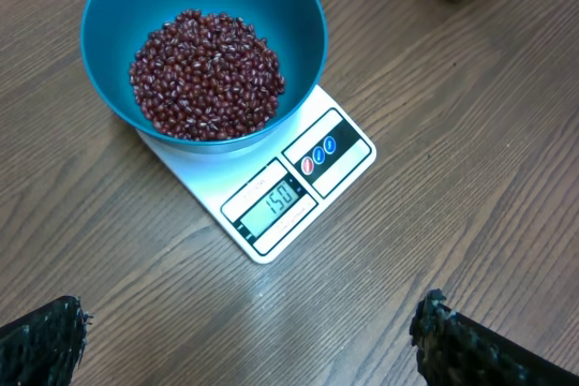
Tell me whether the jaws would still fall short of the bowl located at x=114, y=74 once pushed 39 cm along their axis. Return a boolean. False
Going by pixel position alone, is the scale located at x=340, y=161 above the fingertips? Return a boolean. True
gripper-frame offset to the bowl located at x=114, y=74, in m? left 0.105; up 0.039; forward 0.202
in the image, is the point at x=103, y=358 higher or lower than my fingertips Lower
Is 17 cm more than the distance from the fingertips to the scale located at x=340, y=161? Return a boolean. False
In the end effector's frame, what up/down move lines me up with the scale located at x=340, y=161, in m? down 0.038
